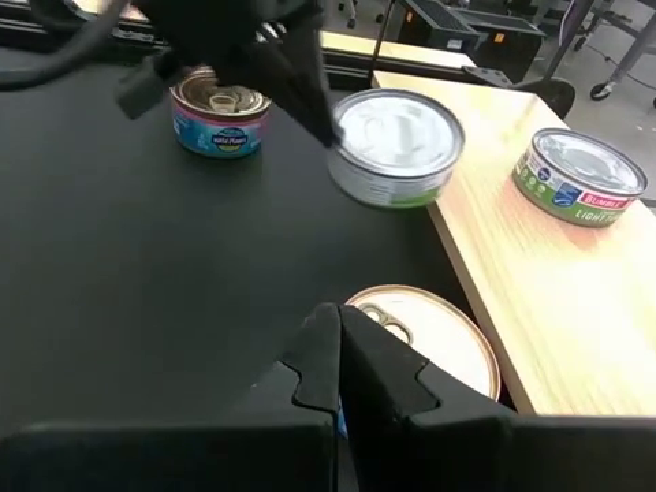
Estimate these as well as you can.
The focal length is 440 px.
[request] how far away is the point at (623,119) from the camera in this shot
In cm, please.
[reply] Roughly 309.0 cm.
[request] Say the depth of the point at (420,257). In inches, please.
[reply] 13.4 in, roughly.
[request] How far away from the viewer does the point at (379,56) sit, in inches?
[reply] Maybe 22.6 in.
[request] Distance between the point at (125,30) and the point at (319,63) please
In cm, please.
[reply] Around 33.3 cm, point to point.
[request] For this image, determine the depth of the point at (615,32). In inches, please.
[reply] 142.8 in or so.
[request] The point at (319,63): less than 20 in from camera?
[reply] Yep.
